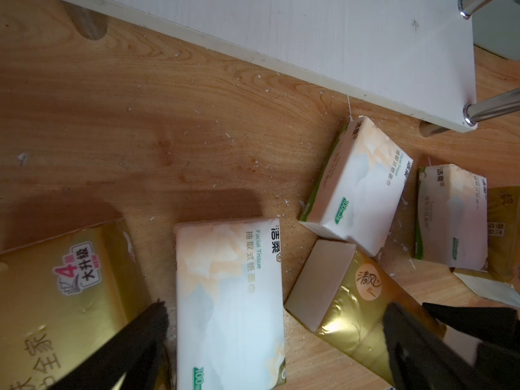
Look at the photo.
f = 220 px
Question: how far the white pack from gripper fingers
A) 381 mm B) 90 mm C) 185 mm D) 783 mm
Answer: B)

